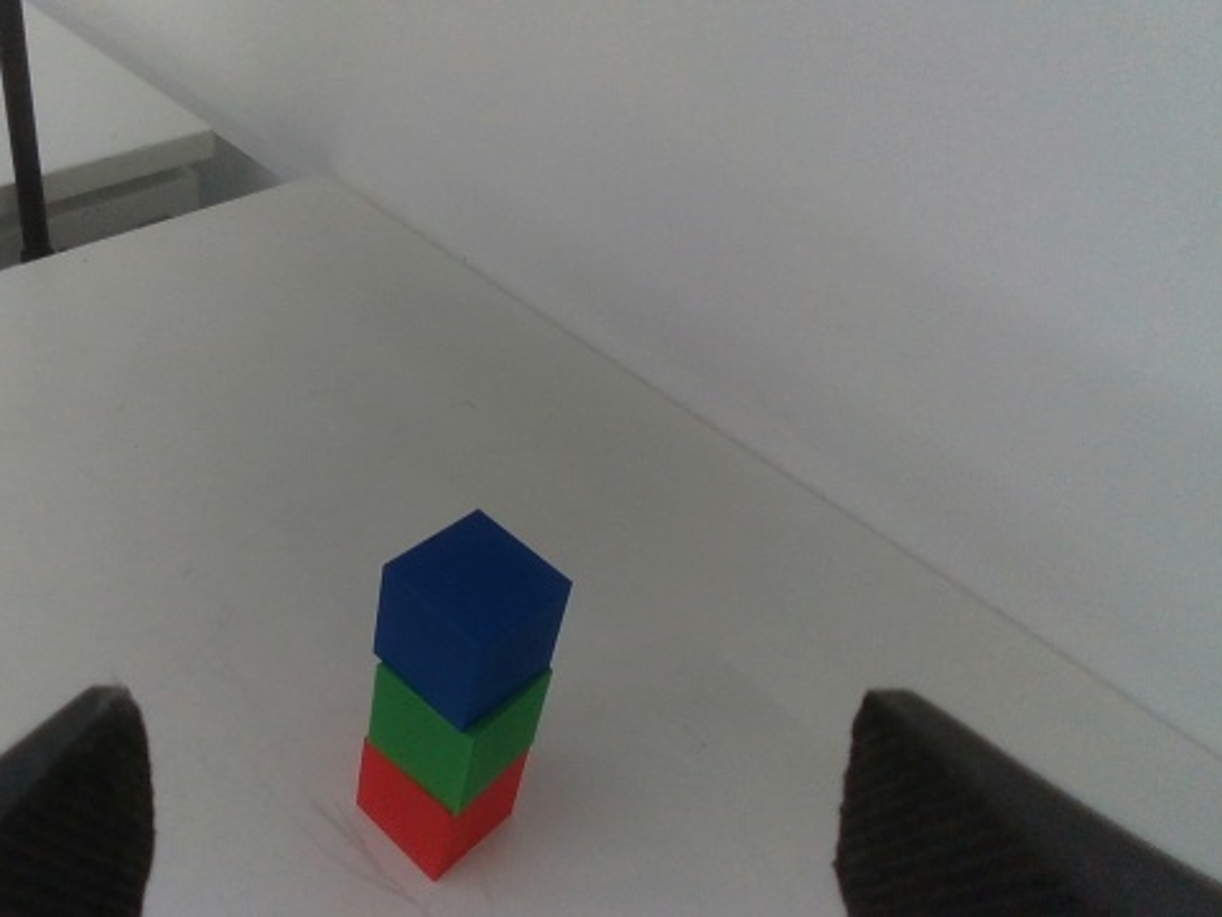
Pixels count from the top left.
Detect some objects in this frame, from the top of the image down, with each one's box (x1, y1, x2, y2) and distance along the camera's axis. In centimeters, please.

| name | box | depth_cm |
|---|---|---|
| blue cube | [374, 509, 570, 731] | 40.2 |
| green cube | [369, 662, 552, 815] | 44.3 |
| red cube | [356, 741, 527, 879] | 47.8 |

